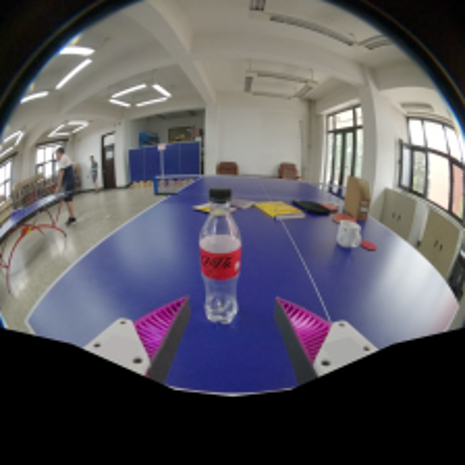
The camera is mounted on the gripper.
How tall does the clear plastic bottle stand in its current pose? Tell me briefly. It's 237 mm tall.
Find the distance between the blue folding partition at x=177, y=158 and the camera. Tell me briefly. 6065 mm.
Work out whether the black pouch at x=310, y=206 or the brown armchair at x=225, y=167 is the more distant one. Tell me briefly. The brown armchair lies farther out.
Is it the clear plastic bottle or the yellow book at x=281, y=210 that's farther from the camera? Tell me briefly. The yellow book is the farther one.
